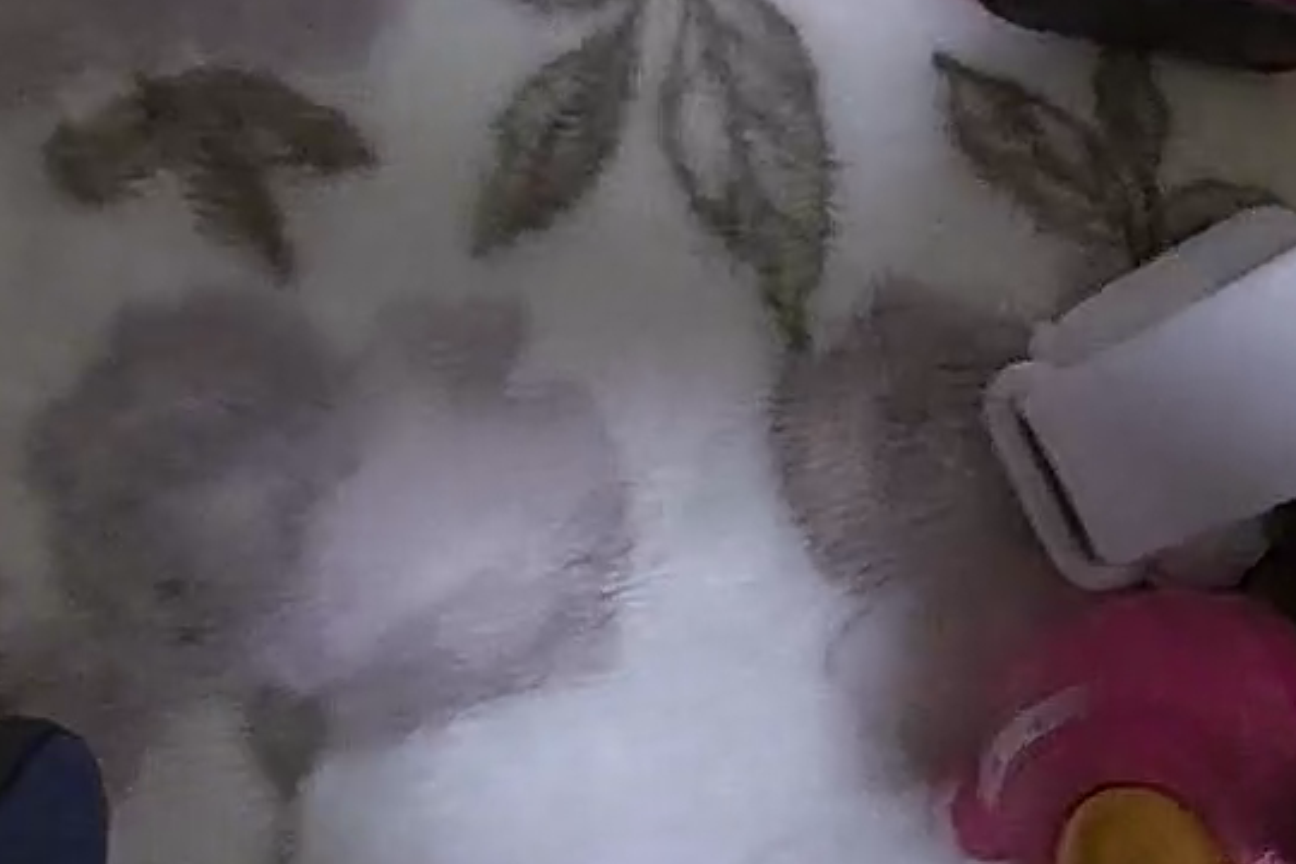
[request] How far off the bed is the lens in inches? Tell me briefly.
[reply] The camera is 5.9 inches above the bed.
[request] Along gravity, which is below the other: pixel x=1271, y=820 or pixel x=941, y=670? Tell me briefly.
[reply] Of pixel x=1271, y=820 and pixel x=941, y=670, pixel x=941, y=670 is lower.
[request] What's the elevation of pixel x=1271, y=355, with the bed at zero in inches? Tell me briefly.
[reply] Measured up from the bed, pixel x=1271, y=355 is at 1.5 inches.
